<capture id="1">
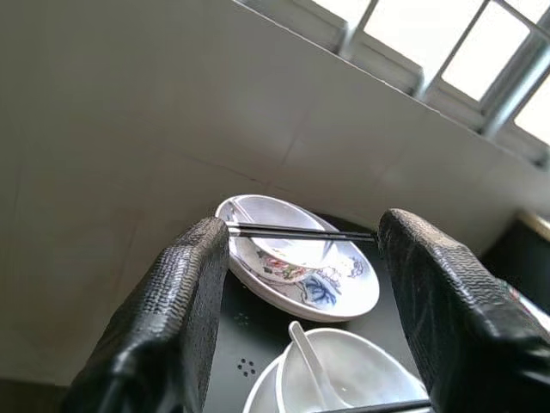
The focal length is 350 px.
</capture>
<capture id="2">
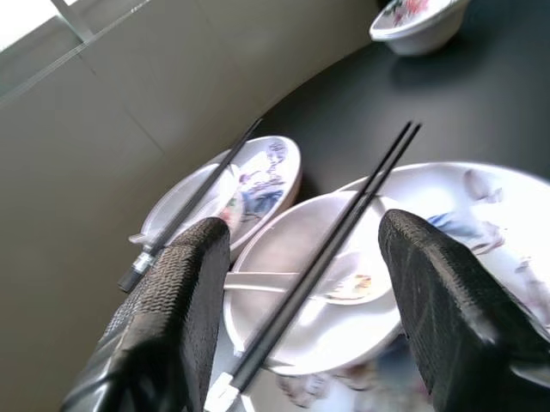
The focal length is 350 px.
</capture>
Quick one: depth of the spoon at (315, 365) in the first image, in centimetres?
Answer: 25.3
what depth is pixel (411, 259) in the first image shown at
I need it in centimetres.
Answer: 7.9
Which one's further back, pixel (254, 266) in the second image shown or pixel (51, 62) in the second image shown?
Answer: pixel (51, 62) in the second image shown
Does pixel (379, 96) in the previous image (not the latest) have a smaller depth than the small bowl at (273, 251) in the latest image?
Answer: No
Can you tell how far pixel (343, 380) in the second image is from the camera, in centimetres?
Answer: 20.2
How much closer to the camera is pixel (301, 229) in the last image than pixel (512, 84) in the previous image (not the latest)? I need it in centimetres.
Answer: 42.5
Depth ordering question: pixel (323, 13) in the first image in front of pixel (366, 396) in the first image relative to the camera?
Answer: No
